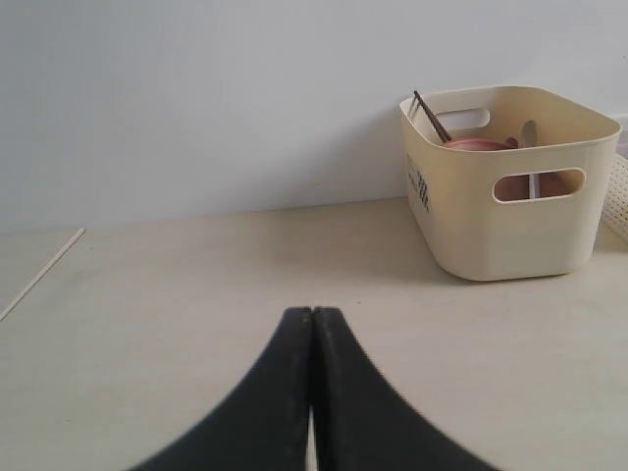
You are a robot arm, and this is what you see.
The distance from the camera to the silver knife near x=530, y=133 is 58.1 centimetres.
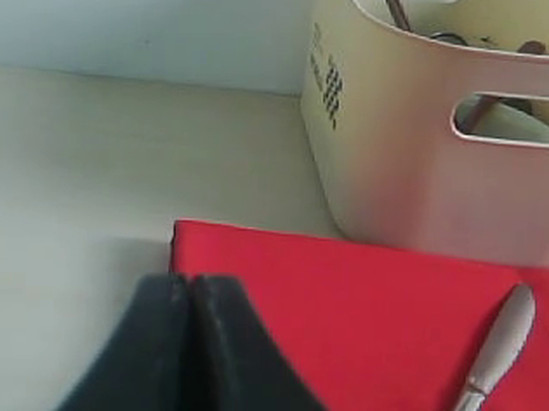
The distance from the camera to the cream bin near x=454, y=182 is 47.2 centimetres.
